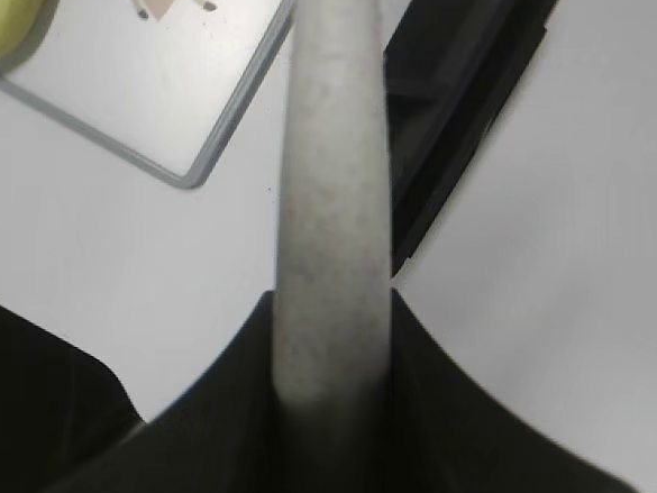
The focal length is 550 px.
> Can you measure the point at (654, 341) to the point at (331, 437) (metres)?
It comes to 0.340 metres.
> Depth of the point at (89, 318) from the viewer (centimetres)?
Roughly 36.0 centimetres.
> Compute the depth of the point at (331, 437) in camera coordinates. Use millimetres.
About 92 millimetres from the camera.
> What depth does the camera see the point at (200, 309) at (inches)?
It's about 14.1 inches away.
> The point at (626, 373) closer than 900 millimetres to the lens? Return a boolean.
true
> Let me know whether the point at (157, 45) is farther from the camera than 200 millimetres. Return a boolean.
true
